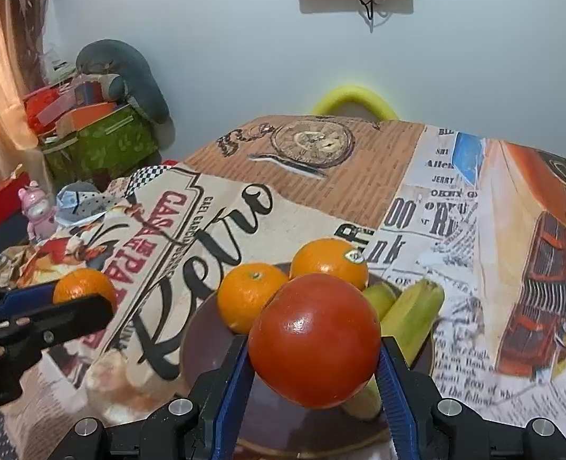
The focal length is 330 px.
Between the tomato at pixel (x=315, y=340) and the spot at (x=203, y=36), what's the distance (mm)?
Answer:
About 1446 mm.
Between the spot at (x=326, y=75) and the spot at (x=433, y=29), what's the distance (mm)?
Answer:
About 444 mm.
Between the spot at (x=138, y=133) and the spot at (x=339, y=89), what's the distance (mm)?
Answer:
About 948 mm.
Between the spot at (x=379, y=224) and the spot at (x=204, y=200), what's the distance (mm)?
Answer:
About 228 mm.
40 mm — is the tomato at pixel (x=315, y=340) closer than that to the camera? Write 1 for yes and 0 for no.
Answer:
0
